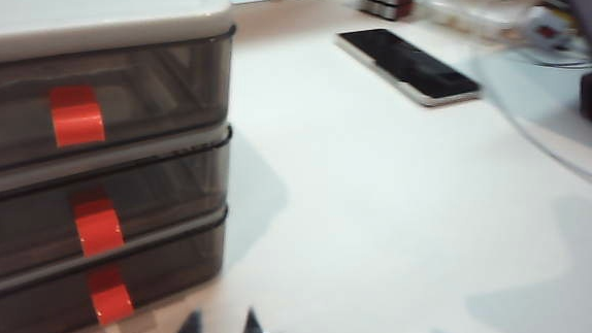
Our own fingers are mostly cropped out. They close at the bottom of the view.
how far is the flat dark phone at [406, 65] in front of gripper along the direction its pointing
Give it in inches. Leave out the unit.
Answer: 16
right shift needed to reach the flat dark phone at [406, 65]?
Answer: yep
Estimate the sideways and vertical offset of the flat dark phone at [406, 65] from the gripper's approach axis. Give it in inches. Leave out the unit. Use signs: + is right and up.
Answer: 6, -4
